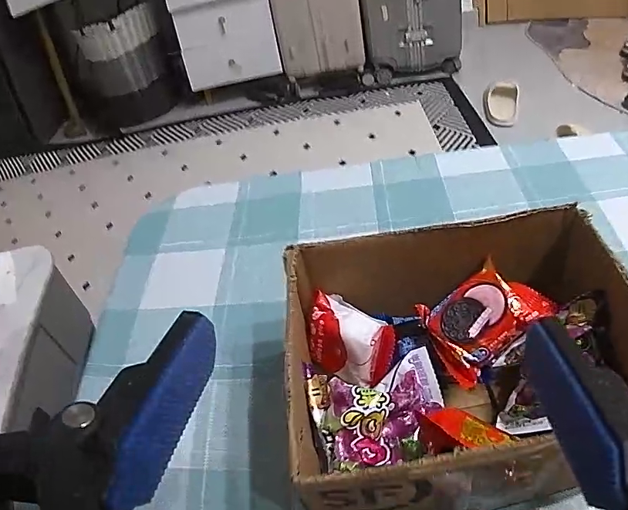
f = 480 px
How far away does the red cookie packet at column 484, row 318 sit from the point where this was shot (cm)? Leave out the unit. 27
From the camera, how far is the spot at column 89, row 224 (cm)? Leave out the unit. 132
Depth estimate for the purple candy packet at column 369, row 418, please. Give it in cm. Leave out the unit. 25
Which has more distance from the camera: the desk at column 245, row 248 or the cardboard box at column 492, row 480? desk
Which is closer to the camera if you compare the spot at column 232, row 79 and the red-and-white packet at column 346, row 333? red-and-white packet at column 346, row 333
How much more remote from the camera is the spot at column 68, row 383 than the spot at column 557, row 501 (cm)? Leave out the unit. 39
